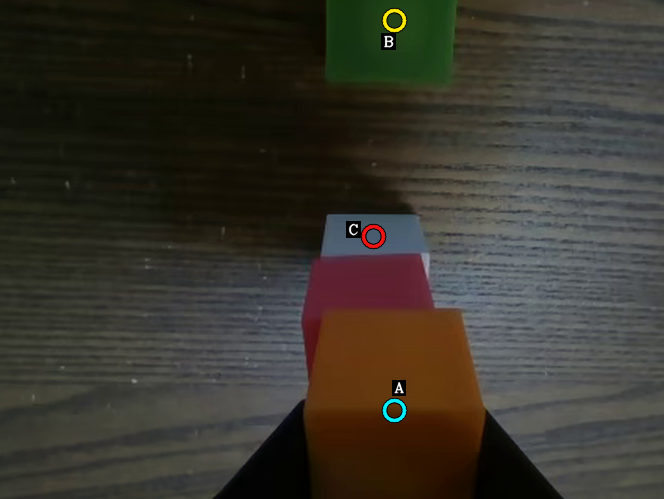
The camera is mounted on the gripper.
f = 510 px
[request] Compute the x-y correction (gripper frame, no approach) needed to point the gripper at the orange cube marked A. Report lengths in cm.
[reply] Right: 0.2 centimeters, then up: 2.0 centimeters.
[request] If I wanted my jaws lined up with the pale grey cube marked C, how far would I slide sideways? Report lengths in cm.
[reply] Left: 0.6 centimeters.
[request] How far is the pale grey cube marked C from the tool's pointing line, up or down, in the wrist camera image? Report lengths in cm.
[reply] Up: 1.9 centimeters.
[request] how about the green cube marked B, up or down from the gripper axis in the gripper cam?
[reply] Up.
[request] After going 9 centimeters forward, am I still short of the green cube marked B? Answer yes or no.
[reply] No.
